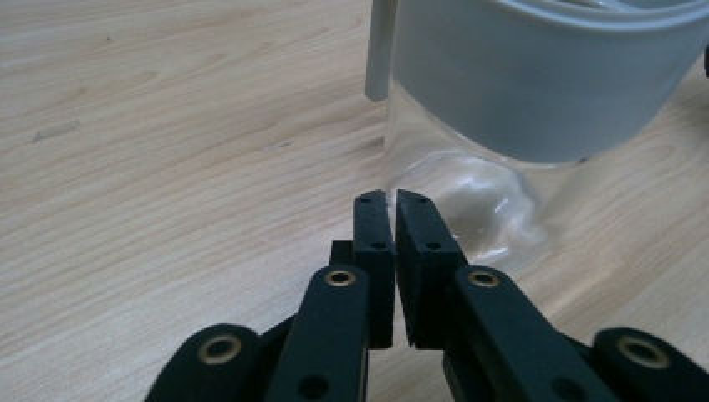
The actual distance between the spot at pixel (4,273) and the spot at pixel (438,57) is close to 7.3 inches.
Between the spot at pixel (438,57) and the spot at pixel (666,151), the one closer to the camera is the spot at pixel (438,57).
Comparing the spot at pixel (280,314) and the spot at pixel (659,252), the more distant object is the spot at pixel (659,252).
The z-distance from the camera to the spot at pixel (4,273) is 5.7 inches.
The spot at pixel (246,49) lies at roughly 10.5 inches from the camera.
Measured from the camera, the spot at pixel (584,339) is 5.2 inches away.
